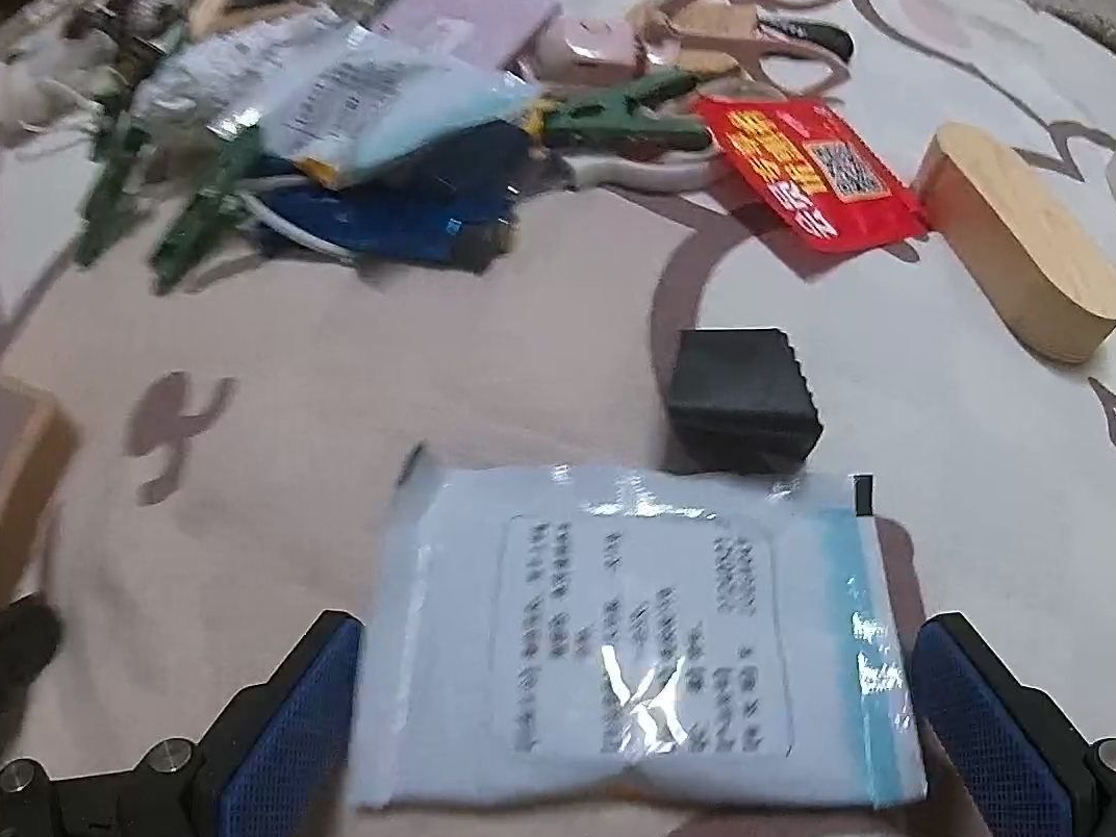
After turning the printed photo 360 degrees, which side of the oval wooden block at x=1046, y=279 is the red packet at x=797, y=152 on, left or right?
Left.
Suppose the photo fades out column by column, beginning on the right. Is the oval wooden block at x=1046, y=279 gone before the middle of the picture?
Yes.
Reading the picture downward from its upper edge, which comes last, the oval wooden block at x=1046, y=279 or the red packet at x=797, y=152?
The oval wooden block.
